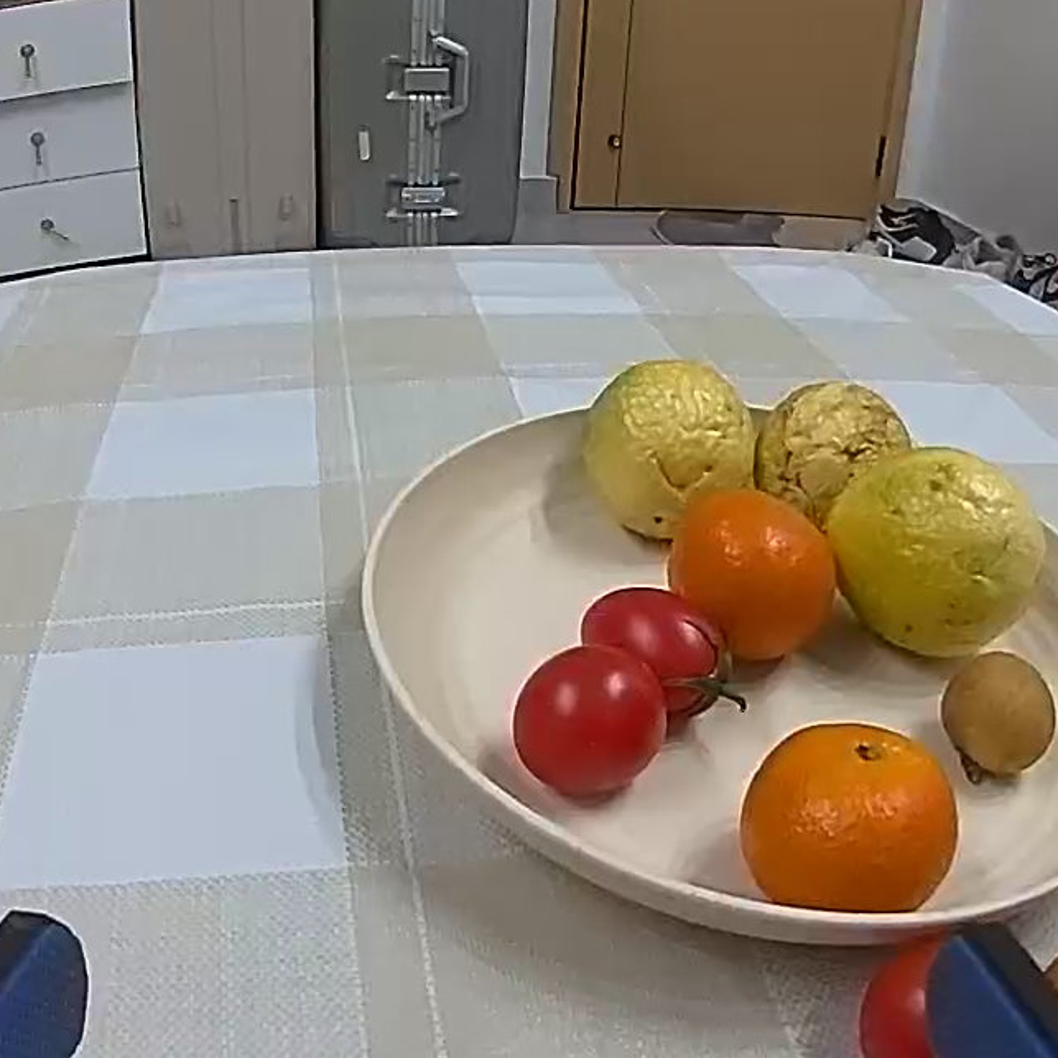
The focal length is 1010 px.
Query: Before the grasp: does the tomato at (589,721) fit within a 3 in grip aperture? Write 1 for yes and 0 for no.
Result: 1
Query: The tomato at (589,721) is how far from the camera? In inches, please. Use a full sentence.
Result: Looking through the camera, the tomato at (589,721) is about 8.6 in away.
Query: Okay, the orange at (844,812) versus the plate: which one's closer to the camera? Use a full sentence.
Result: Of the two, the orange at (844,812) and the plate, the one nearest the camera is the orange.
